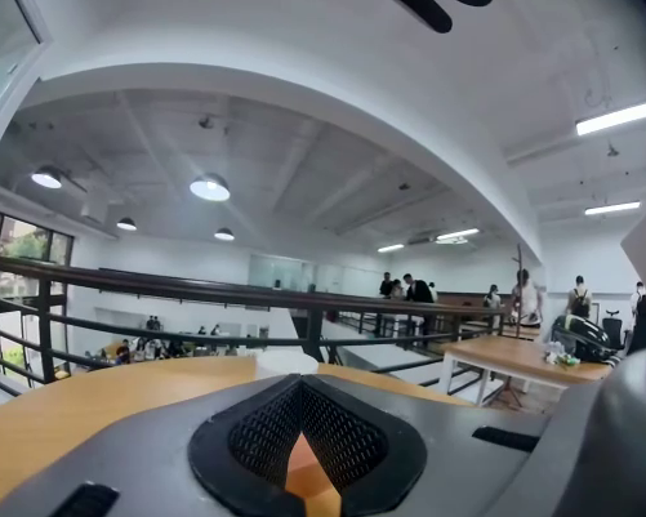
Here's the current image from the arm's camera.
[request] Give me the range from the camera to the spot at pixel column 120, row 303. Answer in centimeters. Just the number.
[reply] 405.1
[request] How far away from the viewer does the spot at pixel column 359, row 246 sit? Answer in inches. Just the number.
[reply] 264.0
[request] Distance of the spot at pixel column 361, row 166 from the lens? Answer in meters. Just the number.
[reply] 3.619
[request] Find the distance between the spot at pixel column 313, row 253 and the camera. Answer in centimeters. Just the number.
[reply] 623.0
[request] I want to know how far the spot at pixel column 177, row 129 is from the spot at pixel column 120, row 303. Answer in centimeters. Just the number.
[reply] 545.6
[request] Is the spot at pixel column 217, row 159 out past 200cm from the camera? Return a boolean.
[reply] True
